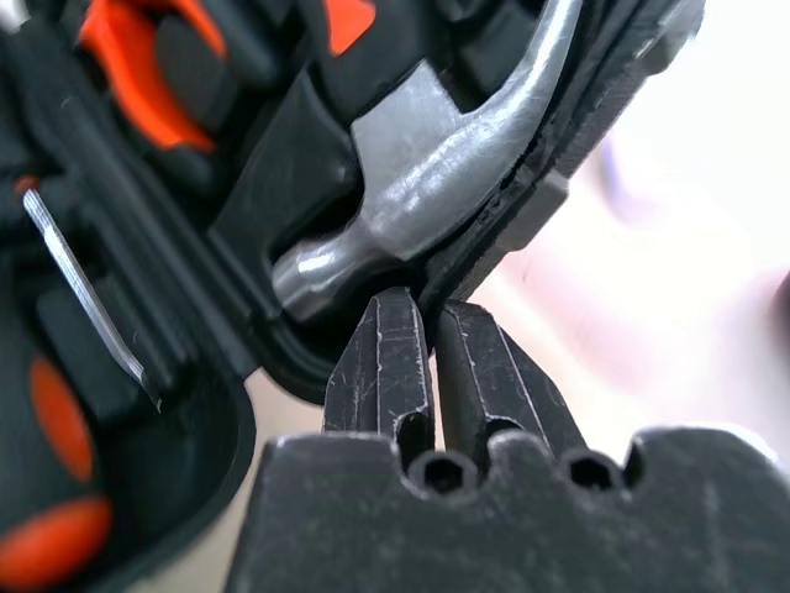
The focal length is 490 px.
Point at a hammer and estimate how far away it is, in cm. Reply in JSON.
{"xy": [433, 187], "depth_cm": 9.5}
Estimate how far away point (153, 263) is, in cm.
14.7
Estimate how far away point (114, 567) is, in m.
0.114
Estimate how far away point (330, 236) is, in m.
0.115
